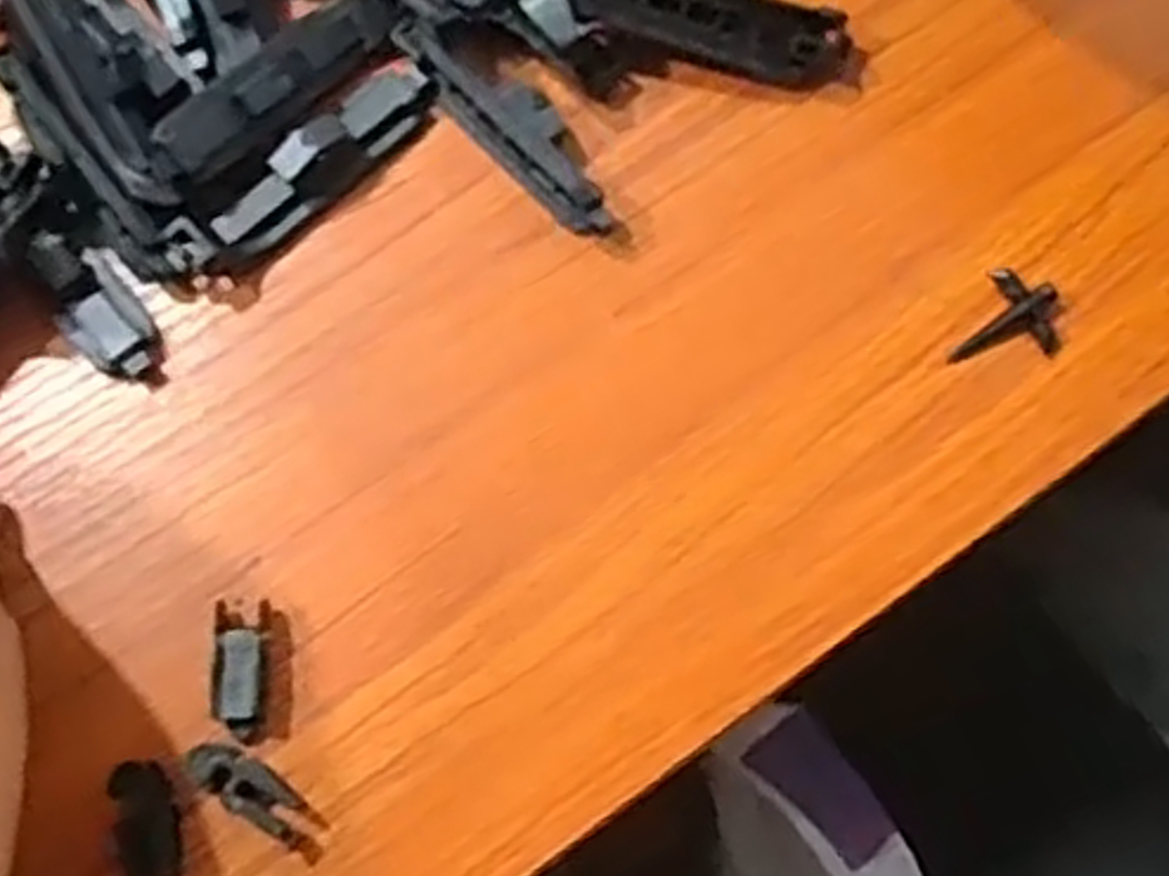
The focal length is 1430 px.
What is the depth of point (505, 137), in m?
0.34
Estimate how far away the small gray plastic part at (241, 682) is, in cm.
31.8
